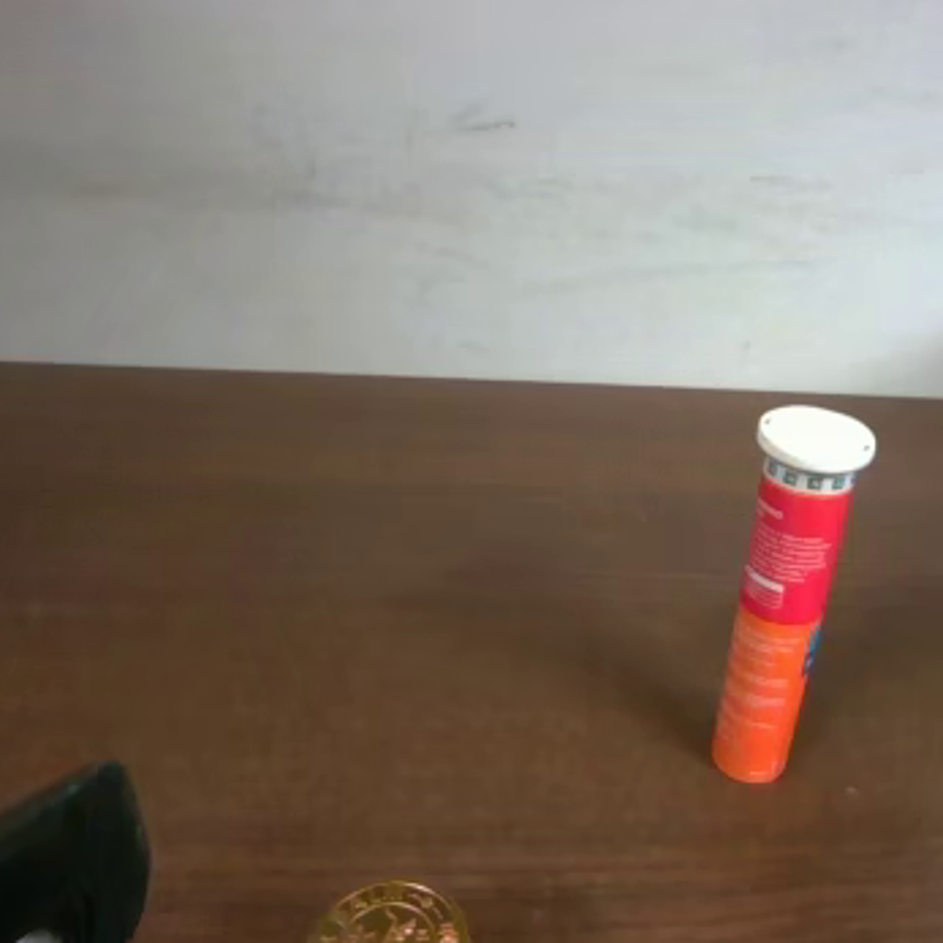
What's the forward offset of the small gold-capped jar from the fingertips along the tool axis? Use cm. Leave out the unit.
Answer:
10
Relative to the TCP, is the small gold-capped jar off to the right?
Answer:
No.
